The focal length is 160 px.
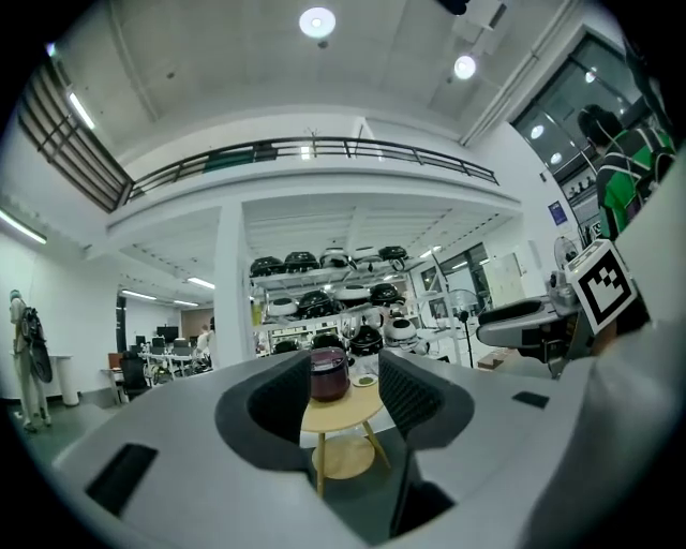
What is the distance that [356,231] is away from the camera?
106.83 inches

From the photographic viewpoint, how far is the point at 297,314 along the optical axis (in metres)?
1.407

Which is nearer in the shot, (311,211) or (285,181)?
(285,181)

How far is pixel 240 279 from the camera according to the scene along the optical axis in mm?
1250

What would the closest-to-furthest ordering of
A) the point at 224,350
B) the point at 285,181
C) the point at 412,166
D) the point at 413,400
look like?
the point at 413,400 < the point at 224,350 < the point at 285,181 < the point at 412,166

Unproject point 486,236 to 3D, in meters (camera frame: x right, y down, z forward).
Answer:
(3.879, -0.981, 3.574)

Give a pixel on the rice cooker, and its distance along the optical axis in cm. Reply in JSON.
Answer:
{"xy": [330, 373], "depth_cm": 68.1}

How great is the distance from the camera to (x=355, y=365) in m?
1.264

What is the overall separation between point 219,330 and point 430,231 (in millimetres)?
4095

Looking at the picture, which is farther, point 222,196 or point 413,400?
point 222,196

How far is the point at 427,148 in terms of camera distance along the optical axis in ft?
9.196

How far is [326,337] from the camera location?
1.464m

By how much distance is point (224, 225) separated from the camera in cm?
128.5

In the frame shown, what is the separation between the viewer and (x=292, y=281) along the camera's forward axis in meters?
1.689

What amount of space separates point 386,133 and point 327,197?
8.395 ft

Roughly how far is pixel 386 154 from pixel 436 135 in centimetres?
253.9

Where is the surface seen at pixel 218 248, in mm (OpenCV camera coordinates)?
(-1125, -212, 1220)

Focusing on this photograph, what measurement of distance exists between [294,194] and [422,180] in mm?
1669
